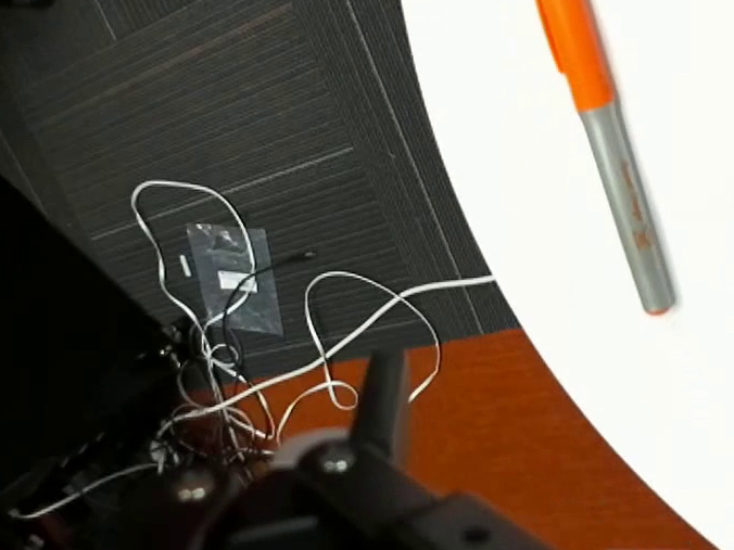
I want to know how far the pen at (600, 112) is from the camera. 25 cm or so.
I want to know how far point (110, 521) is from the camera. 193 cm or so.
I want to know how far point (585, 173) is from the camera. 27 cm or so.
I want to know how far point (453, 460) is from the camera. 136 cm or so.
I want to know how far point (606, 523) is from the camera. 125 cm or so.
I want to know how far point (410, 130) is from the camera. 111 cm or so.
